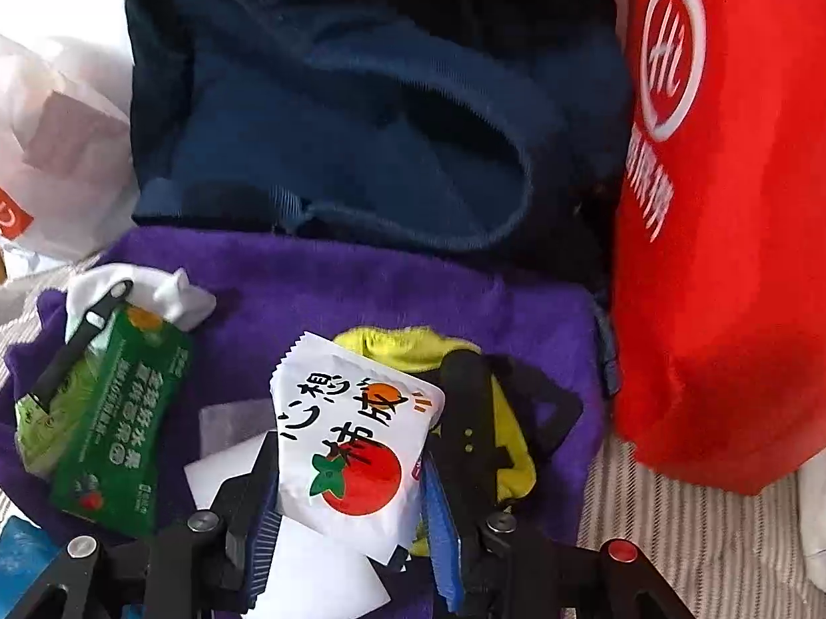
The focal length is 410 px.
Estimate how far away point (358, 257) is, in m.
0.224
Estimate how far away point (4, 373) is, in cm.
27.0
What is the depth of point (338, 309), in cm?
23.7
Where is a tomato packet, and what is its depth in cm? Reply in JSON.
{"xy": [357, 420], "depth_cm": 11.8}
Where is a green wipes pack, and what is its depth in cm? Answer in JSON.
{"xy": [105, 474], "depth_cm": 16.9}
